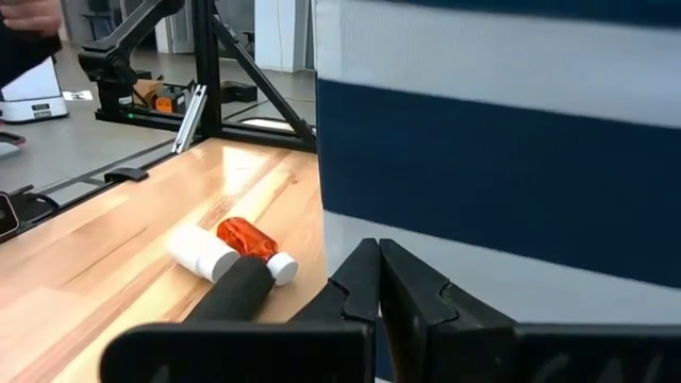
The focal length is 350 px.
Does point (32,135) appear deeper in the image than point (642,296)?
A: No
B: Yes
B
Need depth of point (276,302) from the camera.
A: 195.9 cm
B: 59.7 cm
C: 108.2 cm
D: 33.0 cm
D
Need to know if point (555,186) is further from the camera than point (355,180).
A: No
B: Yes
A
How far into the scene is point (646,188), counting from the camera?
A: 18.3 cm
B: 12.0 cm
C: 7.9 cm
D: 5.2 cm
B
